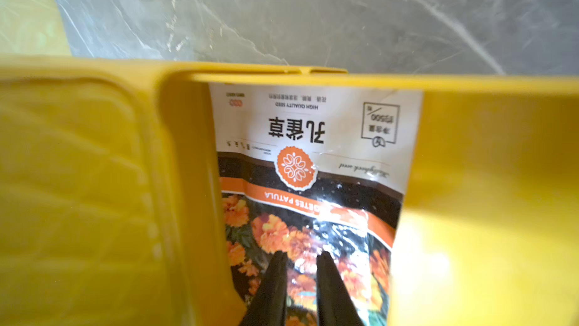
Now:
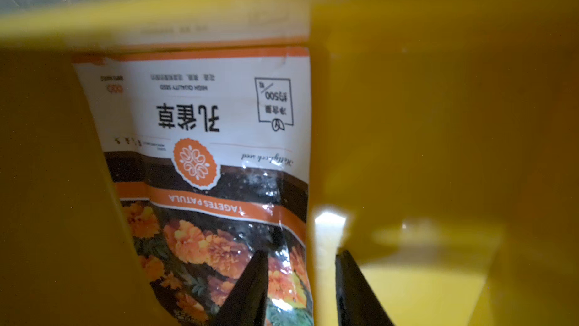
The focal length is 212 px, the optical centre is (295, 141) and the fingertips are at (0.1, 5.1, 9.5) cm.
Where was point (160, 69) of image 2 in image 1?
[279, 90]
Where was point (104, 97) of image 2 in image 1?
[225, 109]
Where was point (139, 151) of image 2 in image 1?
[246, 153]
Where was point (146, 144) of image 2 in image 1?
[254, 148]
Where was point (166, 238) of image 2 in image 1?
[253, 229]
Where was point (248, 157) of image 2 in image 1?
[345, 166]
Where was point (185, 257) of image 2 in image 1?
[268, 248]
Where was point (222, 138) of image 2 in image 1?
[324, 148]
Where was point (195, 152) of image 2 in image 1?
[297, 158]
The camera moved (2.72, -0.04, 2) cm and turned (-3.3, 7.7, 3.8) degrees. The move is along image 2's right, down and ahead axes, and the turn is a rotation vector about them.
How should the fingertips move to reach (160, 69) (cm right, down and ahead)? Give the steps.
Match in image 1: (279, 90)
Lens distortion: small
With the camera's turn undone = (279, 90) rotated by (3.3, -7.7, -3.8) degrees = (245, 78)
Disparity in x = 245 - 160 = 85 px
Pixels from centre = 245 - 295 = -50 px
Depth = (focal length × move right - pixels from centre × move ahead) / disparity = (212 × 2.72 - (-50) × 2) / 85 = (576.64 - (-100)) / 85 = 676.64 / 85 = 8.0 cm
Right of the camera ≈ -5.1 cm
Down from the camera ≈ -2.5 cm
From the fingertips = (right, down, depth) - fingertips = (-5.1, -2.5, 8.0) - (0.1, 5.1, 9.5) = (-5.2, -7.6, -1.5) cm
Between the fingers? no
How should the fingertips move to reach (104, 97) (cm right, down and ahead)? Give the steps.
Match in image 1: (225, 109)
Lens distortion: small
With the camera's turn undone = (225, 109) rotated by (3.3, -7.7, -3.8) degrees = (188, 100)
Disparity in x = 188 - 104 = 84 px
Pixels from centre = 188 - 295 = -107 px
Depth = (focal length × move right - pixels from centre × move ahead) / disparity = (212 × 2.72 - (-107) × 2) / 84 = (576.64 - (-214)) / 84 = 790.64 / 84 = 9.4 cm
Right of the camera ≈ -8.6 cm
Down from the camera ≈ -1.8 cm
From the fingertips = (right, down, depth) - fingertips = (-8.6, -1.8, 9.4) - (0.1, 5.1, 9.5) = (-8.7, -6.9, -0.1) cm
Between the fingers? no
